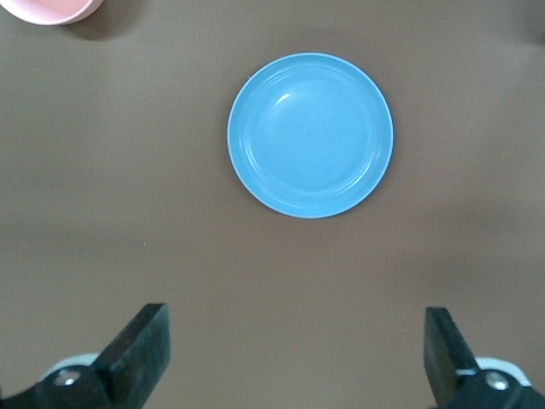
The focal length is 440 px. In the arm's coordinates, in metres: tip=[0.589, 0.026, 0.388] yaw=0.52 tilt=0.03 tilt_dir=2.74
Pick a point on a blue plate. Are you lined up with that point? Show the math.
Blue plate: pixel (311, 135)
Going straight down, the gripper lands at: (323, 177)
Offset right in the picture ~ -0.015 m
Offset up in the picture ~ 0.054 m
Picture right, in the arm's axes = (cos(yaw), sin(yaw)) = (cos(0.52), sin(0.52)) = (0.868, 0.497)
Picture up, in the arm's axes = (-sin(yaw), cos(yaw)) = (-0.497, 0.868)
Move = offset right * picture right + offset up * picture up = -0.015 * (0.868, 0.497) + 0.054 * (-0.497, 0.868) = (-0.040, 0.039) m
New position = tip + move = (0.589, 0.026) + (-0.040, 0.039) = (0.549, 0.065) m
Length of the move = sqrt((-0.040)**2 + 0.039**2) = 0.056 m
Lined up (within 0.02 m)? 0.056 >= 0.02, so no
